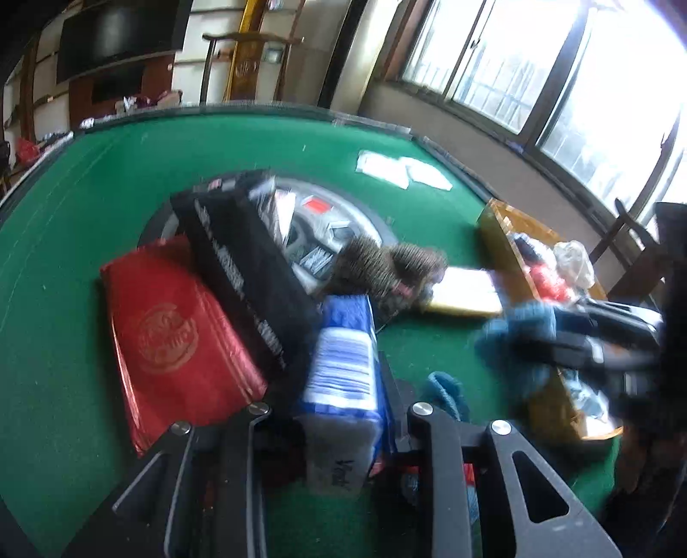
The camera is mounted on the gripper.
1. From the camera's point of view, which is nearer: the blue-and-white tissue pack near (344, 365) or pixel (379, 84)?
Comparing the blue-and-white tissue pack near (344, 365) and pixel (379, 84), the smaller distance from the camera belongs to the blue-and-white tissue pack near (344, 365).
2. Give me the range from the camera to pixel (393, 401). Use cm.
From where the picture was taken, pixel (393, 401) is about 7.9 cm away.
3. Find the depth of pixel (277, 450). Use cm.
The camera sees pixel (277, 450) at a depth of 6.7 cm.
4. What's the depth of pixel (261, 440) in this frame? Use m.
The camera sees pixel (261, 440) at a depth of 0.067 m.
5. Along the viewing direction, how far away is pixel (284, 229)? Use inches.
The range from the camera to pixel (284, 229) is 7.1 in.
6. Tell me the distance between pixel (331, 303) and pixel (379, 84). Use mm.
Between pixel (331, 303) and pixel (379, 84), the distance is 2156 mm.
